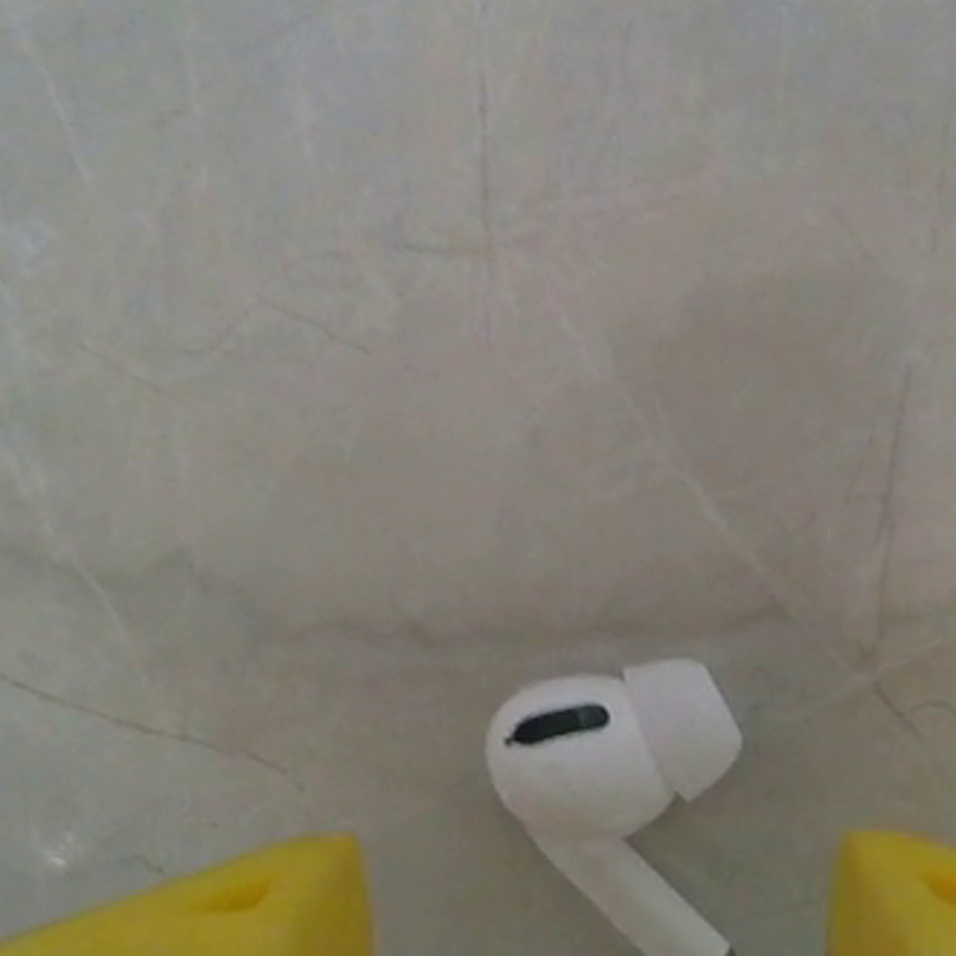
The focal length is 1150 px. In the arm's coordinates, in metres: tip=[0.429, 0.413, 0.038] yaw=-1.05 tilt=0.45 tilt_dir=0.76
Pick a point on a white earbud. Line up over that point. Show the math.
White earbud: pixel (594, 756)
Spot straight below the gripper: (613, 827)
Gap right in the image: about -0.002 m
Gap up in the image: about 0.007 m
Image right, in the arm's axes = (cos(yaw), sin(yaw)) = (cos(-1.05), sin(-1.05)) = (0.498, -0.867)
Image up, in the arm's axes = (-sin(yaw), cos(yaw)) = (0.867, 0.498)
Move = gap right * image right + gap up * image up = -0.002 * (0.498, -0.867) + 0.007 * (0.867, 0.498) = (0.005, 0.005) m
Target = tip + move = (0.429, 0.413) + (0.005, 0.005) = (0.434, 0.418) m
Distance to move = sqrt(0.005^2 + 0.005^2) = 0.007 m
Lined up to begin with (within 0.02 m)? 0.007 < 0.02, so yes
